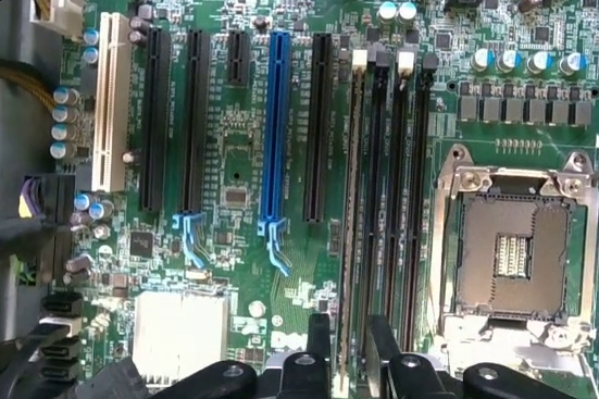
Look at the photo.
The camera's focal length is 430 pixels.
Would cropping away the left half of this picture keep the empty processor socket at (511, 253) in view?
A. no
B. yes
B
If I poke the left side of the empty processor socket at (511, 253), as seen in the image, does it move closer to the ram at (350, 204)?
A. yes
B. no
B
